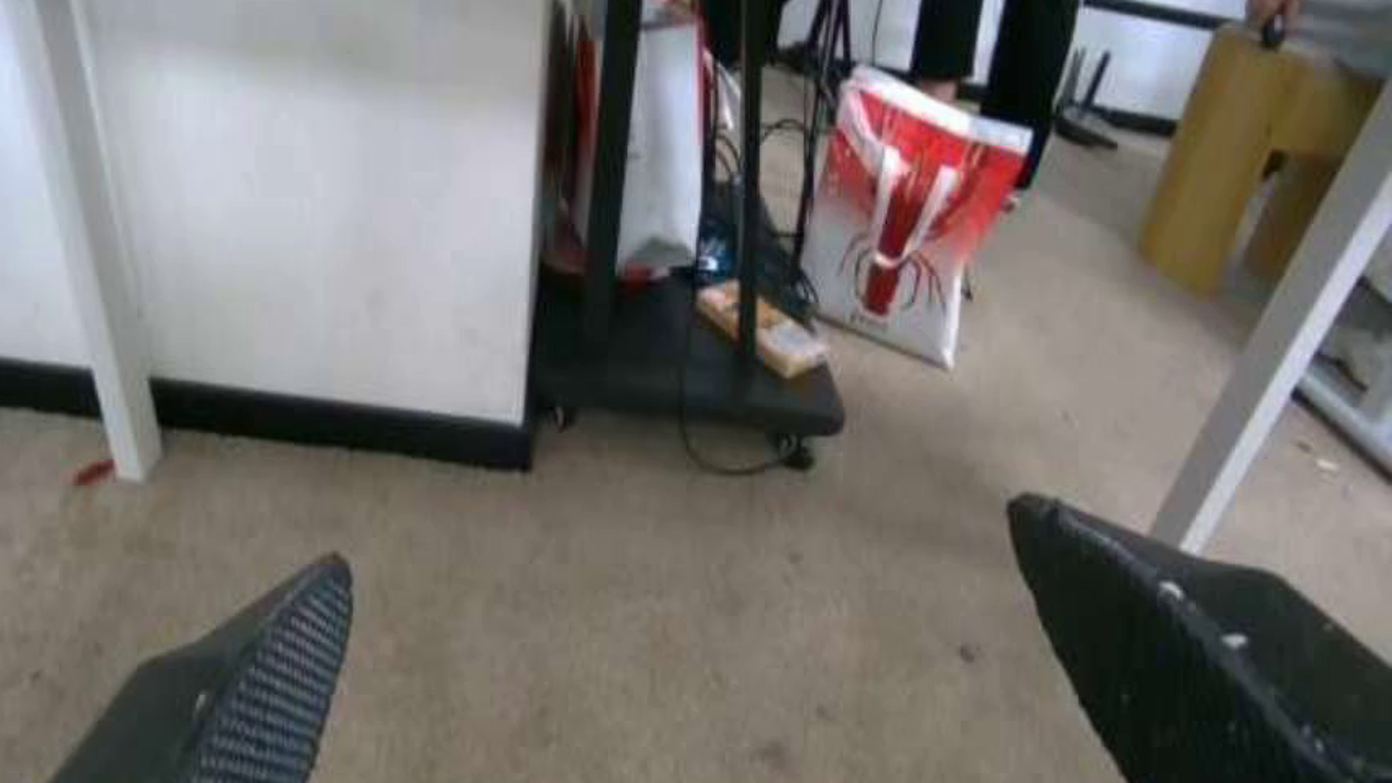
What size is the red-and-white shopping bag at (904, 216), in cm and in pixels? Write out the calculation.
Actual span ≈ 25.7 cm
Opposite edges: (817, 186), (979, 243)
Apparent span = √((979 - 817)² + (243 - 186)²) = 172 px
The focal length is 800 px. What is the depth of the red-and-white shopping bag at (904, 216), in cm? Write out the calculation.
Depth = focal length × actual span / apparent span = 800 × 25.7 / 172 = 119.5 cm
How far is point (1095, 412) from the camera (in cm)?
129.2
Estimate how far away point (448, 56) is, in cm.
75.3
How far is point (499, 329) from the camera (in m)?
0.88
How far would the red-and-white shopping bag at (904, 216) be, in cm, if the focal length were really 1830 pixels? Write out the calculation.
Depth = focal length × actual span / apparent span = 1830 × 25.7 / 172 = 273.4 cm
